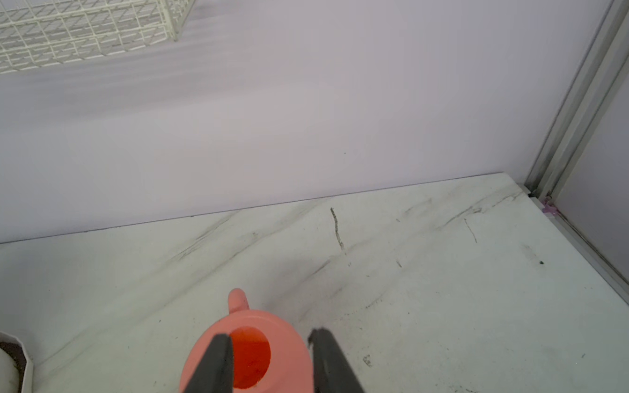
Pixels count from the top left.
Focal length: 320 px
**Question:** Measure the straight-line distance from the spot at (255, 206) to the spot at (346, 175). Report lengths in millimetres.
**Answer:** Just about 146 millimetres.

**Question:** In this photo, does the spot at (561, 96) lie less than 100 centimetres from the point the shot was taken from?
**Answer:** Yes.

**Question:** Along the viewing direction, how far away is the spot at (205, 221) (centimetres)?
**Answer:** Approximately 46.8 centimetres.

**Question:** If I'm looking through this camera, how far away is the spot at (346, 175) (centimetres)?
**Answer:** It's about 48.1 centimetres away.

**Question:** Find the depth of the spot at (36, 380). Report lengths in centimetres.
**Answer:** 32.4 centimetres, roughly.

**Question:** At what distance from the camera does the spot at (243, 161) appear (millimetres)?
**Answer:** 430 millimetres, roughly.

